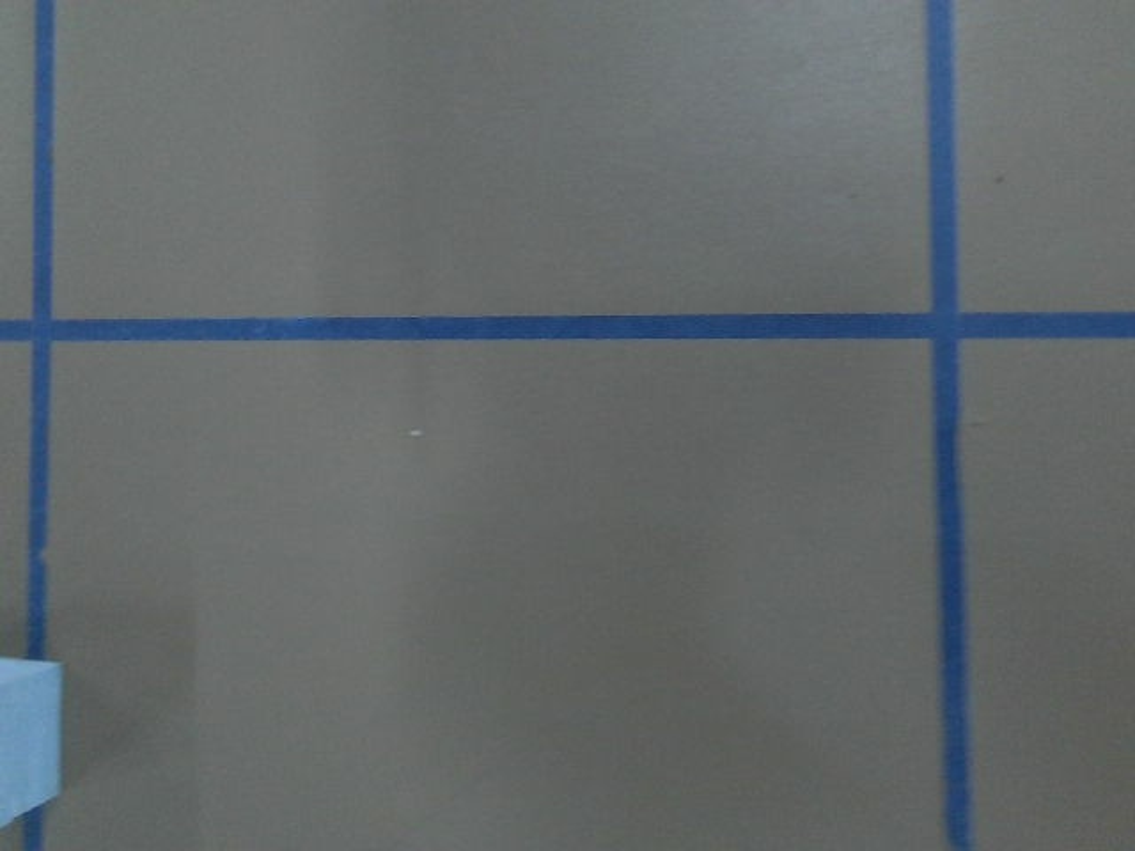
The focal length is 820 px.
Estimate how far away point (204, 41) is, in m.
0.36
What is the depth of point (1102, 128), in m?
0.31
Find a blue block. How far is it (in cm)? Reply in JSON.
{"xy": [29, 683], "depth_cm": 34.9}
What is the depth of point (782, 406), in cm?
32.4
